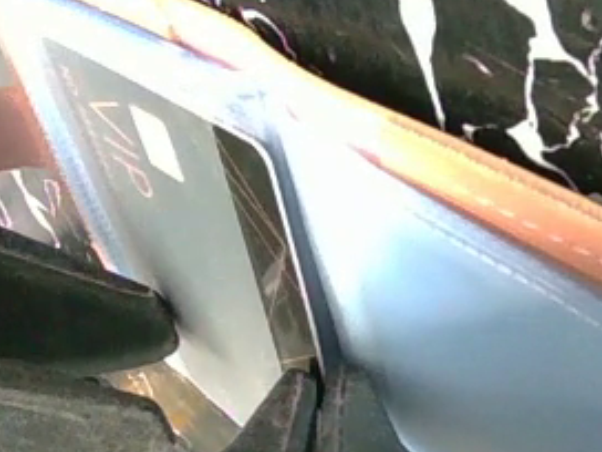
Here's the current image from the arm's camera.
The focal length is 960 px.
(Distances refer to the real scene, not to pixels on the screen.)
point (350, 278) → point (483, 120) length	3.7 cm
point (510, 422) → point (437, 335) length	1.4 cm
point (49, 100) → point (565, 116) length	11.0 cm
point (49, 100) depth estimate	17.4 cm
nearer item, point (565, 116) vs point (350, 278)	point (565, 116)
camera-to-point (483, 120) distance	9.9 cm
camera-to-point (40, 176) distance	23.2 cm
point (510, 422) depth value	11.4 cm
